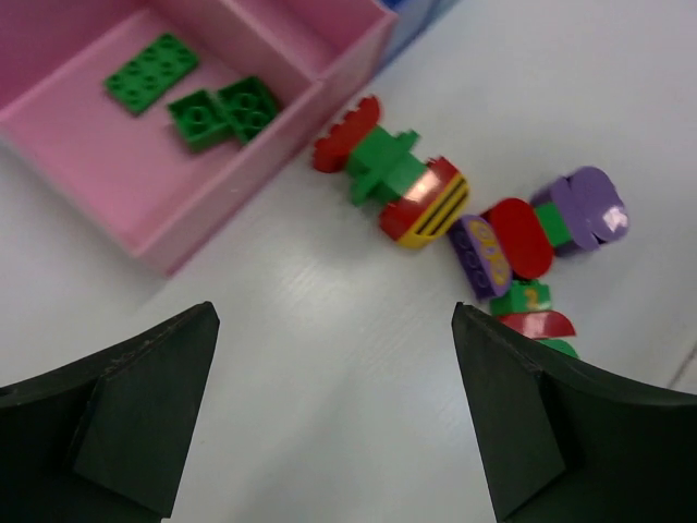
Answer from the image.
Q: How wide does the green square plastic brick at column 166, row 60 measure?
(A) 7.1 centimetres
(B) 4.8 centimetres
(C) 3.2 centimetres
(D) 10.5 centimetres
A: C
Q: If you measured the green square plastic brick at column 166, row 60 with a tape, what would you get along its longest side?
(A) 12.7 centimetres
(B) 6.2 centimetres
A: B
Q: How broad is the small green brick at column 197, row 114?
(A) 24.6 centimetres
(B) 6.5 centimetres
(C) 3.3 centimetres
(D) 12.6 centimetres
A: C
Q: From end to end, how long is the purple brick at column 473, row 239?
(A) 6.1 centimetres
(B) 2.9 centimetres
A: A
